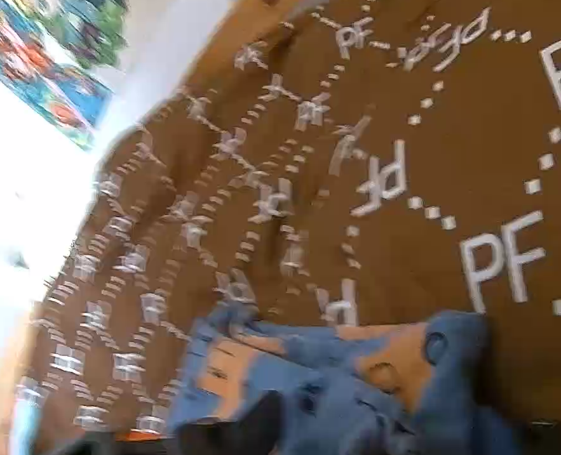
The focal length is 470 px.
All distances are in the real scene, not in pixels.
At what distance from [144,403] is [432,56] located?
14.25 inches

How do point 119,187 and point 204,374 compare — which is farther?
point 119,187

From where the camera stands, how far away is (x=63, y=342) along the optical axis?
486mm

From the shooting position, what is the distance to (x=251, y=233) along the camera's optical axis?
347 mm

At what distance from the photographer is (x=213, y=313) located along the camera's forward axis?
31.6cm

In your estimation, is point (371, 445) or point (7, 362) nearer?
point (371, 445)

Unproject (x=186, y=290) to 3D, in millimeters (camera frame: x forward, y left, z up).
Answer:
(395, 80, -51)

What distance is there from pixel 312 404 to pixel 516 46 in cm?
14.6

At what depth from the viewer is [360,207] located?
211mm

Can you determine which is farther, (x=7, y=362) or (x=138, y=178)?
(x=7, y=362)

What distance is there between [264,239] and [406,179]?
0.165 metres

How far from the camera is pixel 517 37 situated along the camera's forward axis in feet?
0.488

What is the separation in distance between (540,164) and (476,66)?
2.19 inches

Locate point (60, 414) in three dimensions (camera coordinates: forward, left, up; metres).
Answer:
(0.449, 0.248, -0.189)

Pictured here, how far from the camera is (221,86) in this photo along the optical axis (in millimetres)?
474

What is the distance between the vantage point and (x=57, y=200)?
123.1 cm

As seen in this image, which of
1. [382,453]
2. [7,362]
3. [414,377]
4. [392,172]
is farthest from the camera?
[7,362]

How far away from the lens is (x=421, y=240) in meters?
0.173

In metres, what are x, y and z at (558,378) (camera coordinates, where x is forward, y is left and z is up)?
(0.114, -0.078, -0.042)

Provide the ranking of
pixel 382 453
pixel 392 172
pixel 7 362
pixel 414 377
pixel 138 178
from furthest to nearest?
1. pixel 7 362
2. pixel 138 178
3. pixel 392 172
4. pixel 414 377
5. pixel 382 453

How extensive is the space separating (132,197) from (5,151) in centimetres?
89.7

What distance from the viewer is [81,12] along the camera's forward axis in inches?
26.41

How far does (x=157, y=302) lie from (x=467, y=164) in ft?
1.077
